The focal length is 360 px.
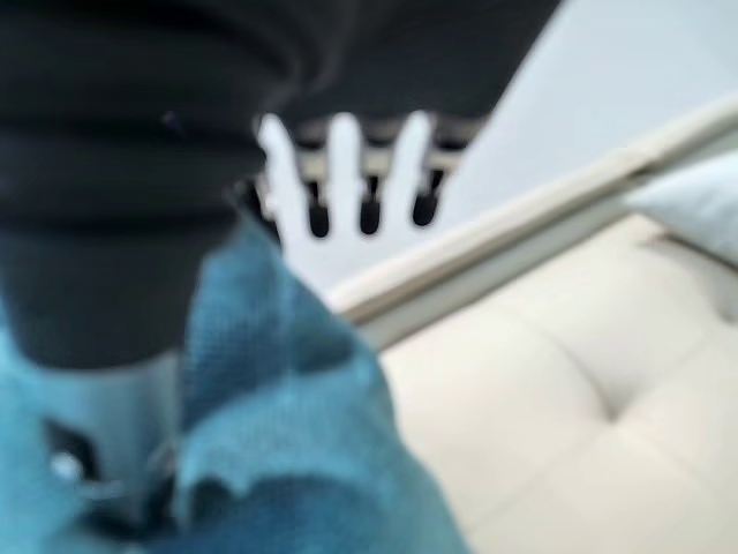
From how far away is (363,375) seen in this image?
0.112 m

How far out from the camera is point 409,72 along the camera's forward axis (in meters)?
0.082

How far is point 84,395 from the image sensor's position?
0.214 ft

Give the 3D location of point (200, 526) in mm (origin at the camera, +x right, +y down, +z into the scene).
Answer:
(-34, 53, 83)

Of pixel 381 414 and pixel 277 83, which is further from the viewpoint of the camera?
pixel 381 414

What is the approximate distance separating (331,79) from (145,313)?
59 millimetres

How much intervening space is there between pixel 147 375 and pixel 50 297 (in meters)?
0.020

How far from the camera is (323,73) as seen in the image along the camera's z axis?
0.067 m

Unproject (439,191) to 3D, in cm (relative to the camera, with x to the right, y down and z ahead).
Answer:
(3.4, -4.0, 14.0)

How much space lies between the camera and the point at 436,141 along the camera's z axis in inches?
4.48

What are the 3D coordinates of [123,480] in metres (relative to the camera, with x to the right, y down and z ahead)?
(-0.050, 0.041, 0.080)

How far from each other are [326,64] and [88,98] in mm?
39

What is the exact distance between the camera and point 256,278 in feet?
0.351

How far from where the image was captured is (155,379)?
6.9 centimetres

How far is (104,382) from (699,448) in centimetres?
41.5

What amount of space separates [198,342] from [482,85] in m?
0.096

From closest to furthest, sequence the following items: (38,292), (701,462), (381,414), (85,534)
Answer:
(38,292) → (85,534) → (381,414) → (701,462)

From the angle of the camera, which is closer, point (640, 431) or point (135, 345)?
point (135, 345)

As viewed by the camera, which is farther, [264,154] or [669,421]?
[669,421]

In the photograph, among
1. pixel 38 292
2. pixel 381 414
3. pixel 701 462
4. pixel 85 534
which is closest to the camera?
pixel 38 292

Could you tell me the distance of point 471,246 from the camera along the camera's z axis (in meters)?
0.460

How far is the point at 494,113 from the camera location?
0.320 feet

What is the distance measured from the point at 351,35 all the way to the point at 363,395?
0.088 metres
